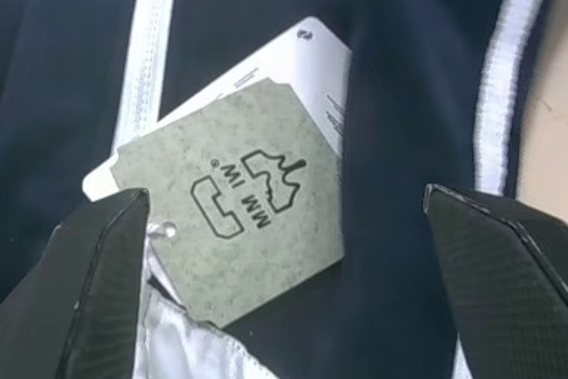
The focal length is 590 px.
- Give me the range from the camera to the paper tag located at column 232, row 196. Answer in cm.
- Roughly 17.3 cm.
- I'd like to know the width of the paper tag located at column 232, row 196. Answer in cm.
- About 6.1 cm, judging by the image.
